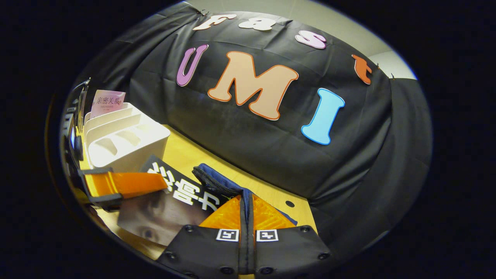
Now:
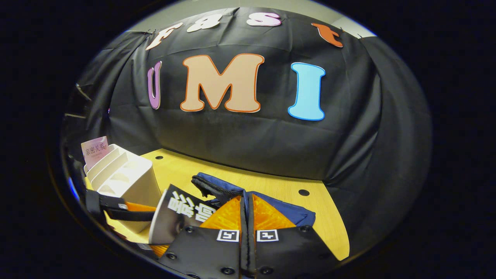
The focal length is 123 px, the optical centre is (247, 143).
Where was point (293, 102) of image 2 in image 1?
[308, 122]
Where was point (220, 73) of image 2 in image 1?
[256, 75]
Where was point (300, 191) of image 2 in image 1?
[286, 202]
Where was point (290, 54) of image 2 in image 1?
[321, 79]
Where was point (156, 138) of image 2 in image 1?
[167, 113]
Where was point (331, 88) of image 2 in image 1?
[344, 120]
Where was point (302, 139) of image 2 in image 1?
[303, 156]
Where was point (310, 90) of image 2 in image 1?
[326, 116]
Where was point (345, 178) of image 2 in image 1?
[327, 202]
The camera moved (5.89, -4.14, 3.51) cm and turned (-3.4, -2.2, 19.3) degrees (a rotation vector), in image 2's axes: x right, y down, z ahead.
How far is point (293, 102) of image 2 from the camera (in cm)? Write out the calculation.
In image 1: (308, 122)
Lens distortion: too large to triangulate
Estimated depth ≈ 49.4 cm
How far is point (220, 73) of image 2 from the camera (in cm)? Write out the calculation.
In image 1: (256, 75)
Lens distortion: too large to triangulate
Estimated depth ≈ 47.8 cm
